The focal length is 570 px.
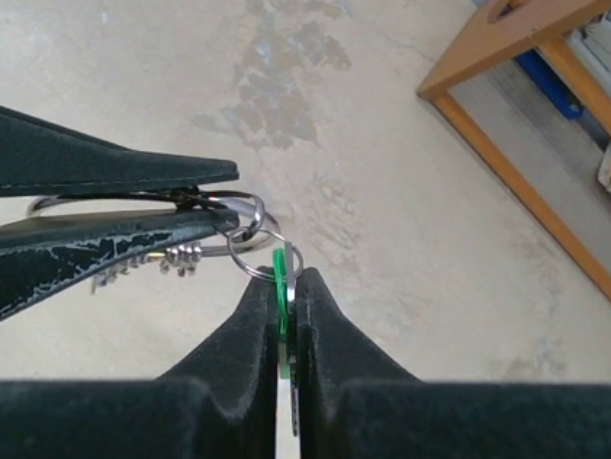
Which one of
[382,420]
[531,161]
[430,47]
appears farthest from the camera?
[531,161]

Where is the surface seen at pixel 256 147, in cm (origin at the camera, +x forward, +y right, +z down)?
(49.8, -4.3, -7.2)

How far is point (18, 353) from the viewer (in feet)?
1.311

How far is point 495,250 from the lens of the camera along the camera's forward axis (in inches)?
23.48

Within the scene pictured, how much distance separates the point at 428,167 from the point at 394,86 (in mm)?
89

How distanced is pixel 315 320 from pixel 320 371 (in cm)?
2.3

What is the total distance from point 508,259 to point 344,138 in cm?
22.1

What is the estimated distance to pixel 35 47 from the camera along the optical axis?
16.99 inches

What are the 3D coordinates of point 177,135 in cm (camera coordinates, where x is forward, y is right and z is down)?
(47.0, -10.6, -7.8)

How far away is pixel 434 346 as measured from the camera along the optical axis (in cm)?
54.9

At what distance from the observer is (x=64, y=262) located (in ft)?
0.383

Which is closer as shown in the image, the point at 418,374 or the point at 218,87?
the point at 218,87

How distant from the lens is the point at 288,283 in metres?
0.127

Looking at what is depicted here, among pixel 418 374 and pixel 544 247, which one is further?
pixel 544 247

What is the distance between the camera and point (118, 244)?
4.97 inches

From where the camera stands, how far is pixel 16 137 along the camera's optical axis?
0.108m

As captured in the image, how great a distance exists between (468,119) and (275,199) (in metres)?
0.224

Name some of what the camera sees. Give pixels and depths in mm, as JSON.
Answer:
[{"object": "green-headed key", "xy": [280, 273], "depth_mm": 134}]
